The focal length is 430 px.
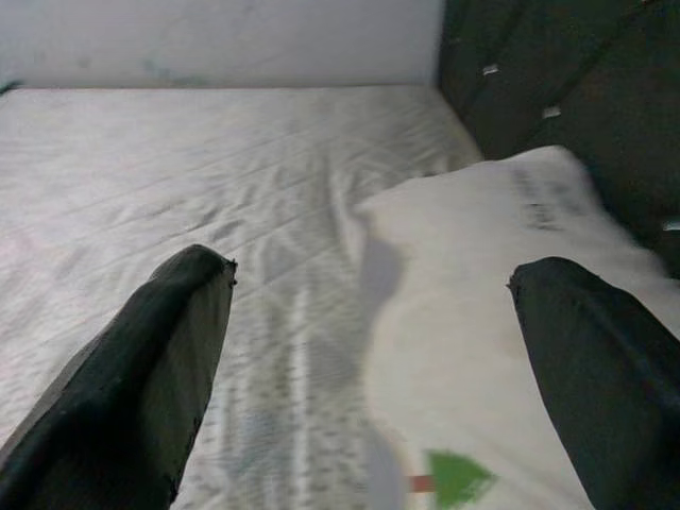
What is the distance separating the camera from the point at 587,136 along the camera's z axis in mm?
546

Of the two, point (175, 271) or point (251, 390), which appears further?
point (251, 390)

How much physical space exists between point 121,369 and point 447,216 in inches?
17.18

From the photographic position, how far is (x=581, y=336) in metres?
0.077

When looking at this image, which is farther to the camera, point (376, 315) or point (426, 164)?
point (426, 164)

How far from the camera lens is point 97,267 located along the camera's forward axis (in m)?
0.631

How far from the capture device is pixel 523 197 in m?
0.469

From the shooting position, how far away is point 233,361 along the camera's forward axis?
0.501 m

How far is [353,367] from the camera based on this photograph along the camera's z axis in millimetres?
500

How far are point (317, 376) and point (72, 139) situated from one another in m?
0.841

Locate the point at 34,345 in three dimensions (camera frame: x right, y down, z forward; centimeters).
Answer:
(-36.1, 11.2, 51.7)

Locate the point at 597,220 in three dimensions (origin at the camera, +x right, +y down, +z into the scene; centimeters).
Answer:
(26.2, -3.1, 44.3)

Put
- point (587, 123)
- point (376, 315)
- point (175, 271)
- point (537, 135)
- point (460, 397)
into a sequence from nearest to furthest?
1. point (175, 271)
2. point (460, 397)
3. point (376, 315)
4. point (587, 123)
5. point (537, 135)

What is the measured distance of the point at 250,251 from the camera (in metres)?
0.659

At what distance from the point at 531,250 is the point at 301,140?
66.8 centimetres

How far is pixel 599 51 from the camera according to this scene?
0.519m

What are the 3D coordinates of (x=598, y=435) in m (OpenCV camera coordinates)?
(0.044, 0.031, 0.073)

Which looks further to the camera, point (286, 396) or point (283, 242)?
point (283, 242)

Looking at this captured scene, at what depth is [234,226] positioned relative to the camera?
709mm

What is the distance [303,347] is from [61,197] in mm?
568

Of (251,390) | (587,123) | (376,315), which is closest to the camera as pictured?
(376,315)

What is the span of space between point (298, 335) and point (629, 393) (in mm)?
485

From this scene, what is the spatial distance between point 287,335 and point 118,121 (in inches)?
32.01
